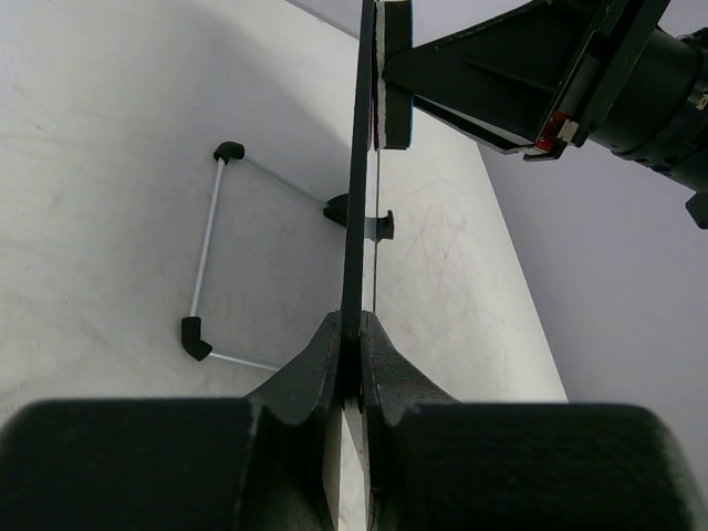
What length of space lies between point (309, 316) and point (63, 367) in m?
0.17

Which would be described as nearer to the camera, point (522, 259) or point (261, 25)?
point (261, 25)

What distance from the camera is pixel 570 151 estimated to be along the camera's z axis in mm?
756

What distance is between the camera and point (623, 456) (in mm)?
31

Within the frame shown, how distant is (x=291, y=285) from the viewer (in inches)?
12.86

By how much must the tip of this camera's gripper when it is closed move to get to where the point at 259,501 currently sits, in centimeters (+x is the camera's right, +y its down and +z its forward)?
(-0.7, 0.4, -11.0)

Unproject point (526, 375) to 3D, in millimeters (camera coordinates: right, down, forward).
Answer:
(243, 149, 626)

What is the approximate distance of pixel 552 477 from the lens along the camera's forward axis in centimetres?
3.0

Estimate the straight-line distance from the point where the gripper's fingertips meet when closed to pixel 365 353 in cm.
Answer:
4.4

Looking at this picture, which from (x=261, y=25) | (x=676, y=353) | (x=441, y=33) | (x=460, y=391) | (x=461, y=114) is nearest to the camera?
(x=461, y=114)

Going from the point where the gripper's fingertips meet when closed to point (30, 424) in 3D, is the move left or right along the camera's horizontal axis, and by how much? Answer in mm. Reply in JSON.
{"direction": "left", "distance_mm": 24}

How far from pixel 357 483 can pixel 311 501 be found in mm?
273

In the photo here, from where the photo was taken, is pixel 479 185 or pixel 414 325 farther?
pixel 479 185

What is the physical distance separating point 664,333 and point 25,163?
0.85 m

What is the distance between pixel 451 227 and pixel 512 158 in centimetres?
31.5

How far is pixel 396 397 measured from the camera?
7.8cm

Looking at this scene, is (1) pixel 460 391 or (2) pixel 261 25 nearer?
(2) pixel 261 25

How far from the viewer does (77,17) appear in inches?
10.38

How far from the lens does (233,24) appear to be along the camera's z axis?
376 millimetres

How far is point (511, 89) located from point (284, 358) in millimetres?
214

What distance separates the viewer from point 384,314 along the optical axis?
0.40m

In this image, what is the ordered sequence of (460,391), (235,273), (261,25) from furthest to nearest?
(460,391) > (261,25) > (235,273)

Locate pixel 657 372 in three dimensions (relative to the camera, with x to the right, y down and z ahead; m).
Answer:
(0.504, 0.168, 0.722)

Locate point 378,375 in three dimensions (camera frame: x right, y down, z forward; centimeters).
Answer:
(0.4, 2.2, 9.1)

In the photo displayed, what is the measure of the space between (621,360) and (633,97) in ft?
2.24

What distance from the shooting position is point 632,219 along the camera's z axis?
71.8 cm

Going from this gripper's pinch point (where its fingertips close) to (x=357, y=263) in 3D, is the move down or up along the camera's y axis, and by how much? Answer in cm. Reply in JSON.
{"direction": "up", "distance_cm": 2.0}
